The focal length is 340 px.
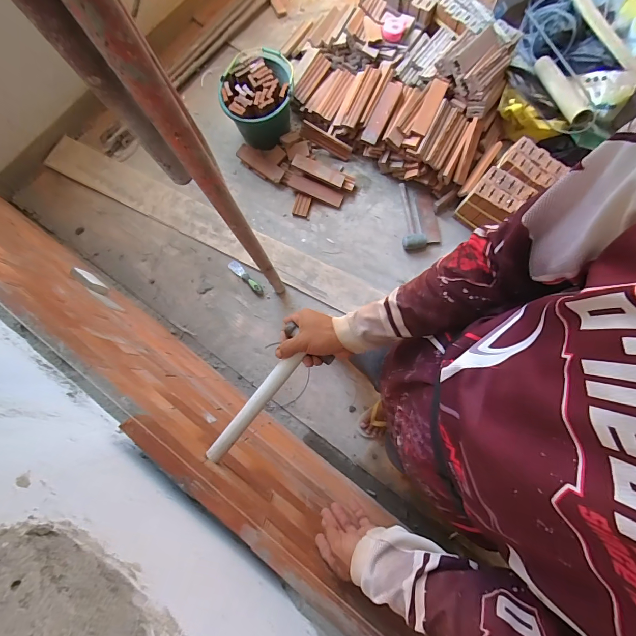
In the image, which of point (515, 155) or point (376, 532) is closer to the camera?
point (376, 532)

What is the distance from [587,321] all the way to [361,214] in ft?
4.31

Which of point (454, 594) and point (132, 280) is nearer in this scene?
point (454, 594)

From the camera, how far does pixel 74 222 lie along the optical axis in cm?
140.0

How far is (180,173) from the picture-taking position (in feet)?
1.92

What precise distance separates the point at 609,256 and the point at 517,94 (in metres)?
1.56

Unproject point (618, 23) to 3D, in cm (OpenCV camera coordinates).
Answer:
(122.5, -120.2, 140.0)

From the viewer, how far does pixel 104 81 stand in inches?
15.25

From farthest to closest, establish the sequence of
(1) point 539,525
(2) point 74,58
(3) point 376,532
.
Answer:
(3) point 376,532
(2) point 74,58
(1) point 539,525

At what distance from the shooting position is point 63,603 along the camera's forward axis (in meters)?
0.24

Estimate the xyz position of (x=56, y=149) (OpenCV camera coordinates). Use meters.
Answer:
(-1.115, -0.720, 1.465)

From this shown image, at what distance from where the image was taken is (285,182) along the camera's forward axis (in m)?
1.46

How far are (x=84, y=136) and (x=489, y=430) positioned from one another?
1896 millimetres

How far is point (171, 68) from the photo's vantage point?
1.49 metres

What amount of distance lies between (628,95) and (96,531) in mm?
2071

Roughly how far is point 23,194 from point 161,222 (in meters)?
0.60

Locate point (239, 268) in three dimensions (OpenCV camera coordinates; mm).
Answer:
(-317, -199, 1394)

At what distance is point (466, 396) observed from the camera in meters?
0.33

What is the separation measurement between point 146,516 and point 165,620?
119 millimetres

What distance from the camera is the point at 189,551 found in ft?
1.23

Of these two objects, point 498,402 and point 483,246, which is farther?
point 483,246

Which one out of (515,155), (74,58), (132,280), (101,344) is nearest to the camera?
(74,58)

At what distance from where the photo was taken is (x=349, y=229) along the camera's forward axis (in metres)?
1.44
